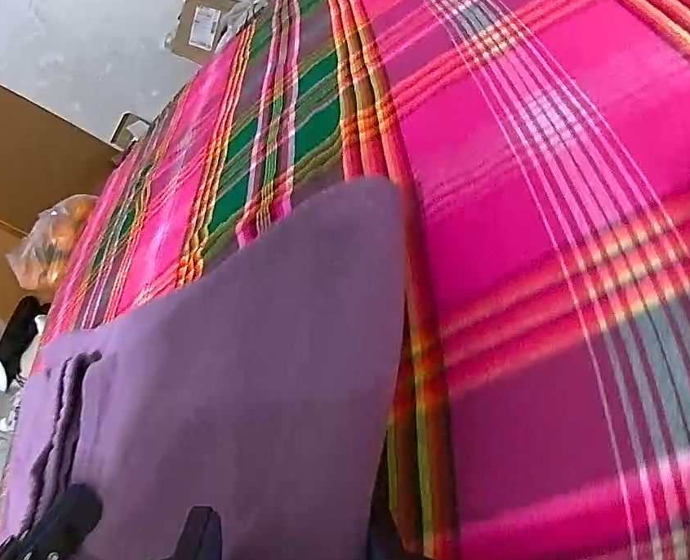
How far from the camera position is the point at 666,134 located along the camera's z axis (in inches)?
4.69

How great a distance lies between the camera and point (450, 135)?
18.6cm

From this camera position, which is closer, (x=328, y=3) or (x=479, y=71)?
(x=479, y=71)

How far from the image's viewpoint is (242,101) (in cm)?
42.2

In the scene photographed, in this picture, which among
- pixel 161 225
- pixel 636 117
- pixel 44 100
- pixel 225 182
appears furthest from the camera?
pixel 44 100

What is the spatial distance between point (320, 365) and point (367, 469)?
39 mm

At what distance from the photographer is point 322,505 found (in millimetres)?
123

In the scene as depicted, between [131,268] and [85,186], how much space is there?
4.755 feet

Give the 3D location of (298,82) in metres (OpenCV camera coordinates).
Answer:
(-0.030, -0.144, 0.343)

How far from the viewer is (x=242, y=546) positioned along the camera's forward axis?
13.1 cm

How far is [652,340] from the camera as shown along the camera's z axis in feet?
0.32

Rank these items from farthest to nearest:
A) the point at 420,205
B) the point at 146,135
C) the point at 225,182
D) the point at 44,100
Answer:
the point at 44,100, the point at 146,135, the point at 225,182, the point at 420,205

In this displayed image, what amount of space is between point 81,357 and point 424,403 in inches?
10.64

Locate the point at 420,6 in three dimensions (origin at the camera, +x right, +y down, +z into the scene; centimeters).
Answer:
(4.8, -16.8, 27.2)

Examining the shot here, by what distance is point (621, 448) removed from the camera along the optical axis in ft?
0.30

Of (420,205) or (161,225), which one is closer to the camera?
(420,205)

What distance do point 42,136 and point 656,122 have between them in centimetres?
194.5

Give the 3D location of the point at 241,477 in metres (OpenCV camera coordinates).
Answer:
(-0.032, 0.061, 0.147)

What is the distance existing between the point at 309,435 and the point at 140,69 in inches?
72.94

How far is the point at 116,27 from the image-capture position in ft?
4.90

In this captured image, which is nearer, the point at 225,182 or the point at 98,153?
the point at 225,182

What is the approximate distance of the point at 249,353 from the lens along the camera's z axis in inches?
6.91

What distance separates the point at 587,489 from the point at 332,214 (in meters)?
0.12
